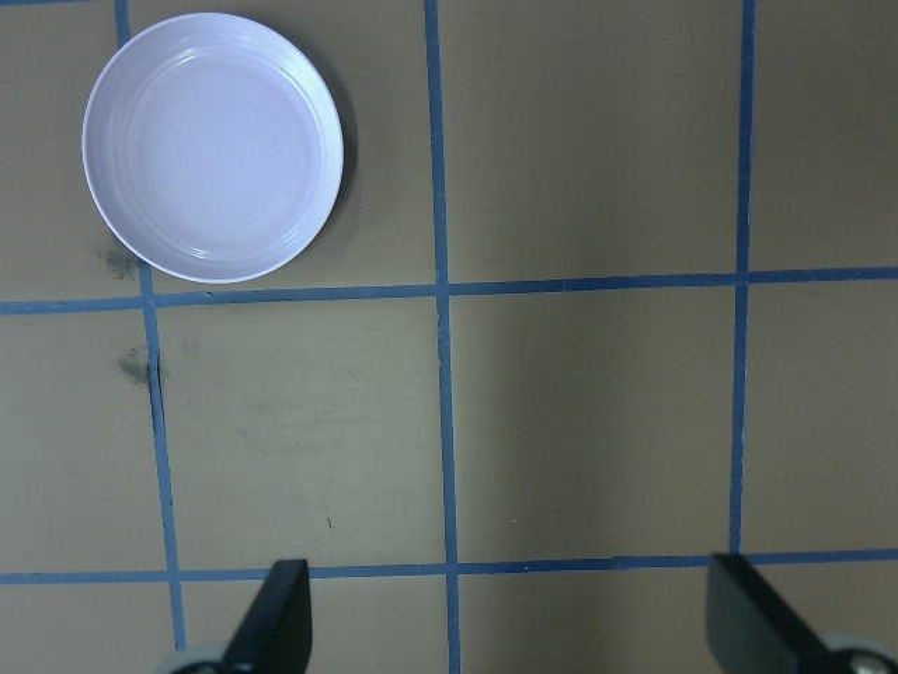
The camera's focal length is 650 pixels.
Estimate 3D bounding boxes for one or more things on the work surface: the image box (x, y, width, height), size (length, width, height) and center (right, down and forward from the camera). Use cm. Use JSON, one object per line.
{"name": "white plate", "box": [81, 14, 261, 268], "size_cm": [19.4, 19.3, 2.2], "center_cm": [-18.1, -14.3, 50.6]}

